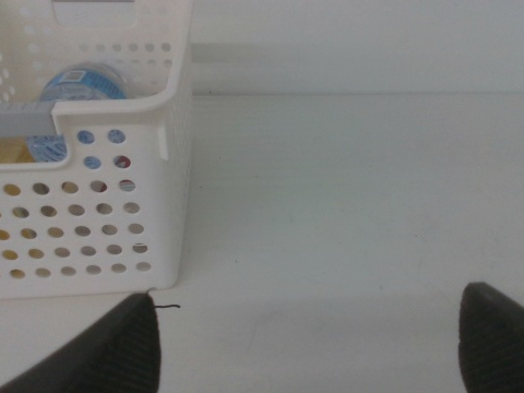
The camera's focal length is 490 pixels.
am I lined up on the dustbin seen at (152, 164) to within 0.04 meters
No.
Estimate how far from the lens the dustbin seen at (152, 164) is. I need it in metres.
0.271 meters.
